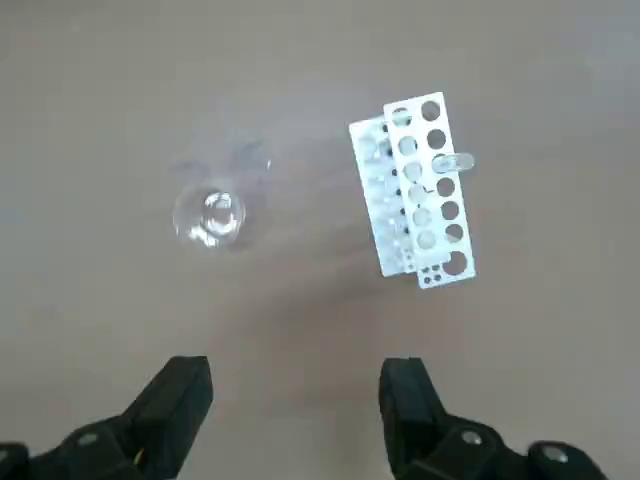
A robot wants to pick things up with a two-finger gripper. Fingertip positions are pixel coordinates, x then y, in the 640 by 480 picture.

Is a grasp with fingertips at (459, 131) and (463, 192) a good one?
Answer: Yes

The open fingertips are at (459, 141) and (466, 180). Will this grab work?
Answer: Yes

